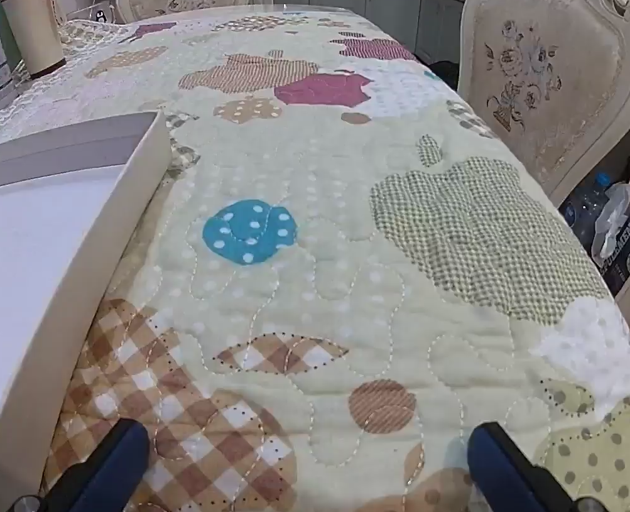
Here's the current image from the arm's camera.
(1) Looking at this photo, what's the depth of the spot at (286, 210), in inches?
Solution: 7.1
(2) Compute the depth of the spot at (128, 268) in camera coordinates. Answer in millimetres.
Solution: 154
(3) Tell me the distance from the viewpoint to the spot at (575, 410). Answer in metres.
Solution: 0.108
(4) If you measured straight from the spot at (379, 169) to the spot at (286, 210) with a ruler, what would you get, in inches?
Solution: 2.4
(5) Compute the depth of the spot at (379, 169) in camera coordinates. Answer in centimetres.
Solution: 20.8
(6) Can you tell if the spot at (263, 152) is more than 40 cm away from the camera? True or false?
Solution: false
